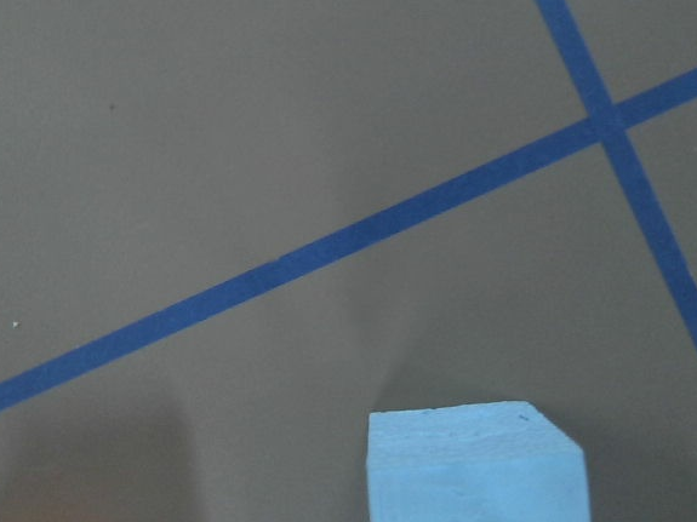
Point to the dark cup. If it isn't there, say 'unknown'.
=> unknown
Locate the block and estimate the distance from the camera (mm). If it isn't there, say 'unknown'.
=> [480, 483], 149 mm
